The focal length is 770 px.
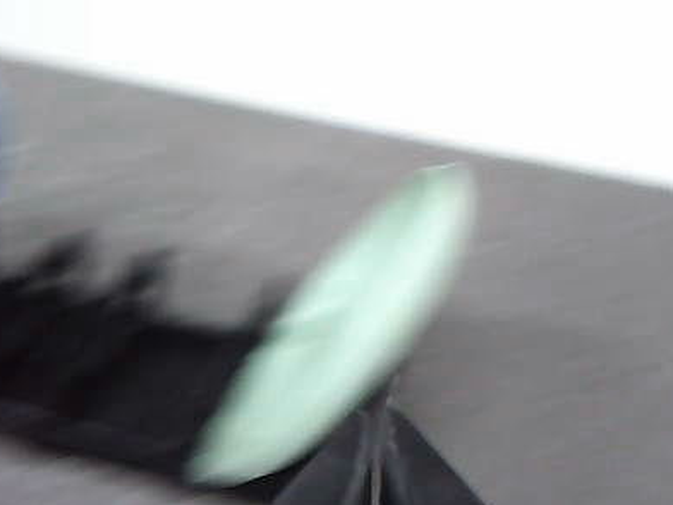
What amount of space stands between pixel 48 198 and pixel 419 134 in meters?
0.36

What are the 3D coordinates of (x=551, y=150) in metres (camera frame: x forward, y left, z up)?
(0.779, -0.219, 0.104)

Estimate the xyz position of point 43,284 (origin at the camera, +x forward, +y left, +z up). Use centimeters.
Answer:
(49.3, 18.1, -2.0)

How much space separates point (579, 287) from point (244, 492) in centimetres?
31.4

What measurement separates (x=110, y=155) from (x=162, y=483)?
1.283 feet

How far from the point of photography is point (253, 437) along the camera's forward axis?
0.43 m

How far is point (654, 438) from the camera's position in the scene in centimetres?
47.8

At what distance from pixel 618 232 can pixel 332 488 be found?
2.051 ft

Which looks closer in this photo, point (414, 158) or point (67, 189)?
point (67, 189)

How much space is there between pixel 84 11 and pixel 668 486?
0.76 m

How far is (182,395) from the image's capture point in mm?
490

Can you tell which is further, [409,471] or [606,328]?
[606,328]

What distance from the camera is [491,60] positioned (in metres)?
0.75

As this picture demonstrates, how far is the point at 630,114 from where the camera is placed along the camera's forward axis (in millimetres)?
731

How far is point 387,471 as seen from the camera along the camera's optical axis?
0.10m

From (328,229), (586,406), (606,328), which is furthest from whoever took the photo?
(328,229)

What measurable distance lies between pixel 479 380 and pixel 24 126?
0.53 meters

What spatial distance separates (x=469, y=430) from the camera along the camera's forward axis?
480 millimetres

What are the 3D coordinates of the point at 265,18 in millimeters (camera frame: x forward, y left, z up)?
(814, 74, 244)

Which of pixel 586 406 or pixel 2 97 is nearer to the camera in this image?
pixel 586 406

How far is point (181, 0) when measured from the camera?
836mm

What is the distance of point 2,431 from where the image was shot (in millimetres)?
463

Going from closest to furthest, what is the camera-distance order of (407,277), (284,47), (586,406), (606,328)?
1. (407,277)
2. (586,406)
3. (606,328)
4. (284,47)
